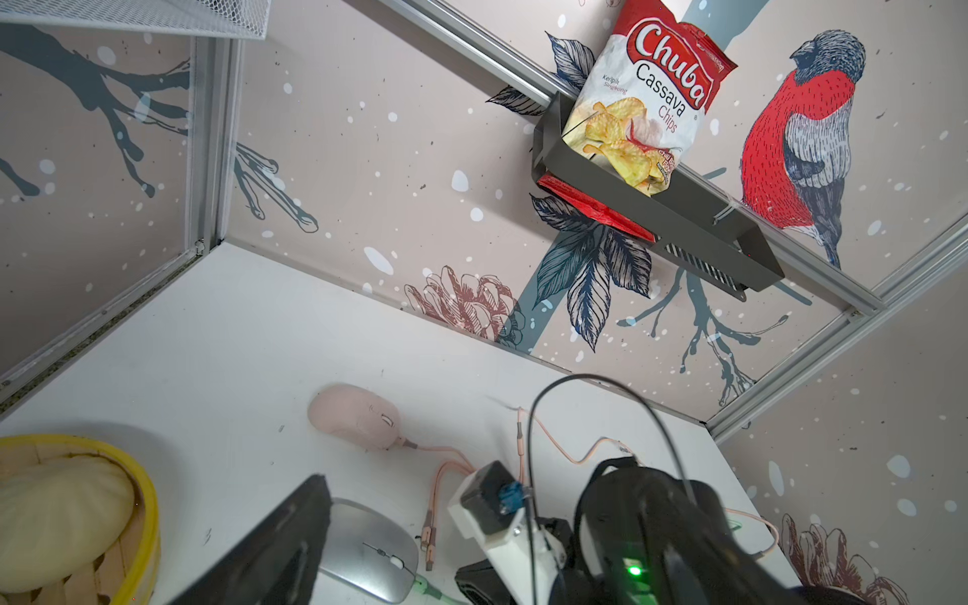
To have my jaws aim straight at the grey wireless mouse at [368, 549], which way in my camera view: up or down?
In the gripper's camera frame, the direction toward the grey wireless mouse at [368, 549] is down.
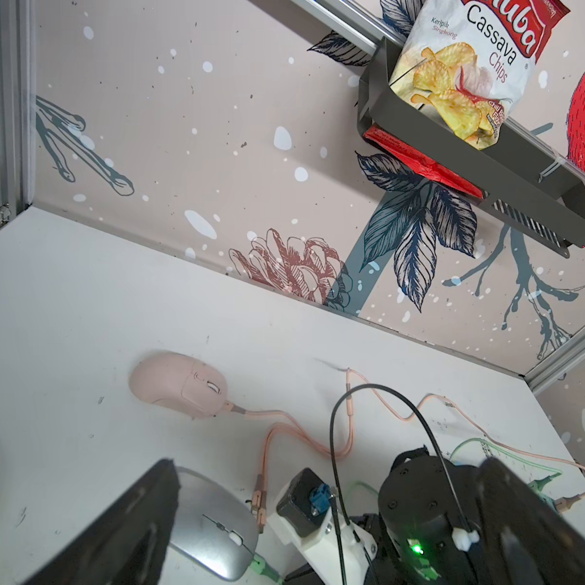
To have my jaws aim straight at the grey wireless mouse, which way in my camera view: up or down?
In the gripper's camera frame, the direction toward the grey wireless mouse is down.
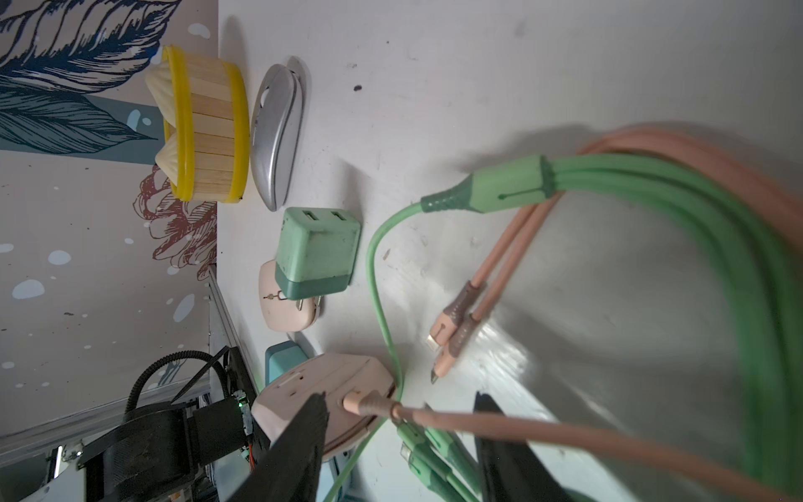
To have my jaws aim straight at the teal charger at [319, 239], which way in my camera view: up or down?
In the gripper's camera frame, the direction toward the teal charger at [319, 239] is up.
